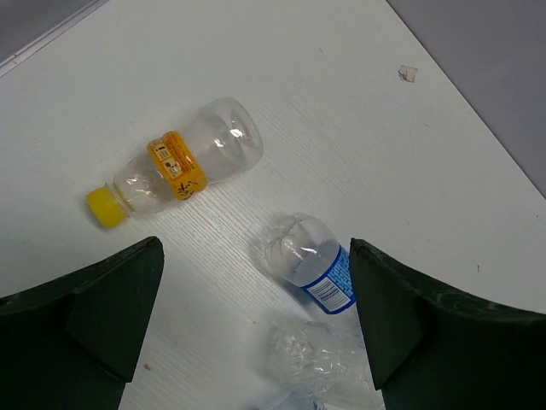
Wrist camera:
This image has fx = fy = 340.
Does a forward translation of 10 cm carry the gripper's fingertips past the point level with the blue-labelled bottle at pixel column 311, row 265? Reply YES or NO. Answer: YES.
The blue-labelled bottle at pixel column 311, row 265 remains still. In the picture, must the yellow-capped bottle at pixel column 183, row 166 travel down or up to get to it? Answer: Down.
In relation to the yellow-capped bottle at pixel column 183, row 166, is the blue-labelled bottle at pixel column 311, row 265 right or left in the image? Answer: Right.
